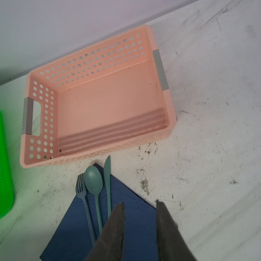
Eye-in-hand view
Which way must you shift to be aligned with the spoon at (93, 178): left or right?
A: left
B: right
A
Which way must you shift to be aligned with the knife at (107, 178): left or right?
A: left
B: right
A
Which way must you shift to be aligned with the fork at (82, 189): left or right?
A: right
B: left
B
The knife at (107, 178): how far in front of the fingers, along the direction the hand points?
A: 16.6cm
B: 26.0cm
A
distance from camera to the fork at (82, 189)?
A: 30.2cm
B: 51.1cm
A
